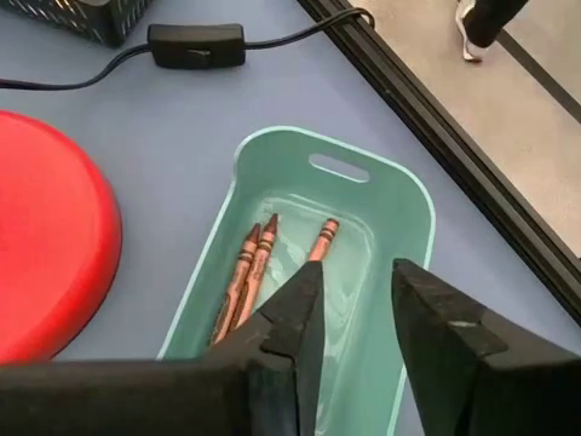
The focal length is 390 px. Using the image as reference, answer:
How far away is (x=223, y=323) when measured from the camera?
214 mm

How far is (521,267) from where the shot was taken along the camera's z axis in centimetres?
25.0

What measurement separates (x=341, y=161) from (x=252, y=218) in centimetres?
6.6

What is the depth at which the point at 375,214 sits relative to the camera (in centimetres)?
23.1

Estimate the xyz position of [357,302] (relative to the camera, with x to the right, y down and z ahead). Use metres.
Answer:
(0.040, 0.049, 0.228)

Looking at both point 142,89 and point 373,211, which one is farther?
point 142,89

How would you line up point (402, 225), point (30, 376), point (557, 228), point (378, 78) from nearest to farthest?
1. point (30, 376)
2. point (402, 225)
3. point (378, 78)
4. point (557, 228)

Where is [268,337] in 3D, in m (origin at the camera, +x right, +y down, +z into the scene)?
(-0.004, 0.020, 0.066)

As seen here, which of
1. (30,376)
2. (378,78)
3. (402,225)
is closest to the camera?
(30,376)

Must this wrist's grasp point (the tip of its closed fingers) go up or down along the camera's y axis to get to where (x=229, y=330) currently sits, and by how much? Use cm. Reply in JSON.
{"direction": "down", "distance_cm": 4.1}

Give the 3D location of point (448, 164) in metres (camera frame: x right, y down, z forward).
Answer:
(0.110, -0.037, 0.266)

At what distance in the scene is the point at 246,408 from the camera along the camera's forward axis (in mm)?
38

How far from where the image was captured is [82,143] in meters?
0.250

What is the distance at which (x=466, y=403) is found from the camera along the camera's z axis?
60mm

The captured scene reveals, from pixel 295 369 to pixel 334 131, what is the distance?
8.94 inches

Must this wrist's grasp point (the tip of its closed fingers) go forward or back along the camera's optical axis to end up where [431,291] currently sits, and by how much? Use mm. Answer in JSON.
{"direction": "back", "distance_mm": 27}

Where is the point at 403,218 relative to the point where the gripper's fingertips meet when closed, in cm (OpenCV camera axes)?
(4.3, -1.8, 10.4)

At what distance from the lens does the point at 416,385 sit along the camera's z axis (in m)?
0.084

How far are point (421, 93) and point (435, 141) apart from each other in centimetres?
3.6

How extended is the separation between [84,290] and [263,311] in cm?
15.7

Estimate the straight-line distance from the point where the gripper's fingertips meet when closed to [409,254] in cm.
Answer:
10.1

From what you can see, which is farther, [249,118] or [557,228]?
[557,228]

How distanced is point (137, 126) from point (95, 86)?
0.040 meters

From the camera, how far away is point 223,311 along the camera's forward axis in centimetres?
21.6

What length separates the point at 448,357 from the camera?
6.6cm

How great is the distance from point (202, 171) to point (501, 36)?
161.1 cm

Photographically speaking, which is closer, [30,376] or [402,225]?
[30,376]
